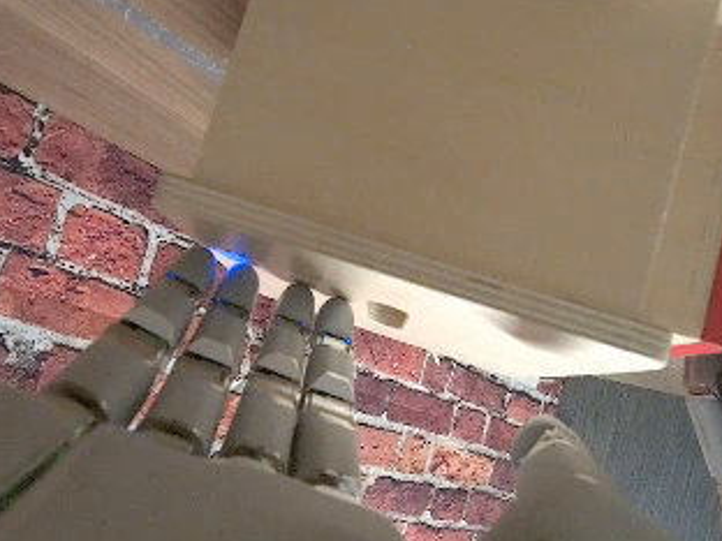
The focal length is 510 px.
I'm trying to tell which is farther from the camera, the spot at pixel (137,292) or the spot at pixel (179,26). The spot at pixel (137,292)
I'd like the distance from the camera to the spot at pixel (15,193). 18.0 in
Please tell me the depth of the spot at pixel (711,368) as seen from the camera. 8.9 in
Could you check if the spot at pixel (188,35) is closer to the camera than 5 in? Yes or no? No
